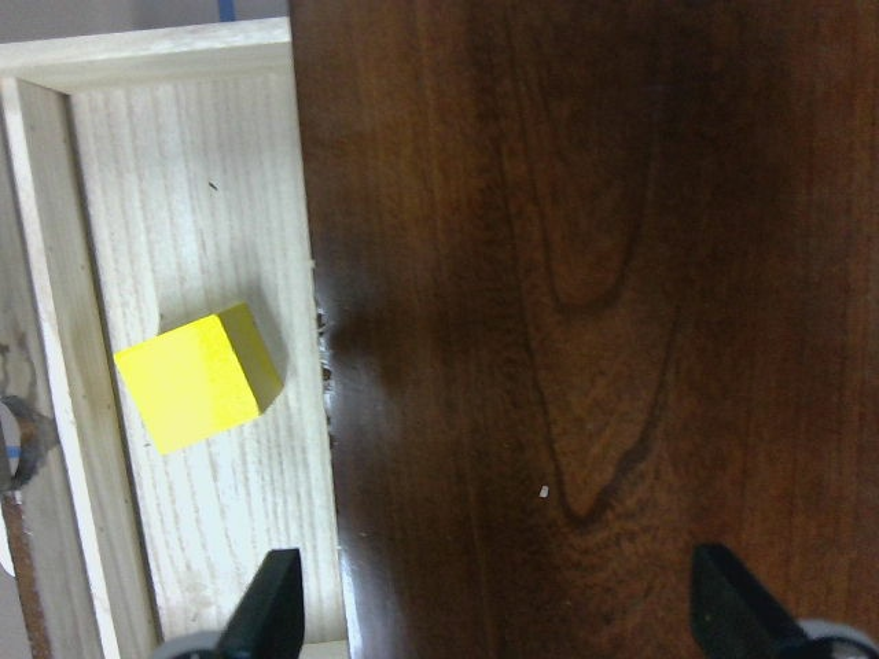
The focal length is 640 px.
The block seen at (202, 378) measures 63 mm across.
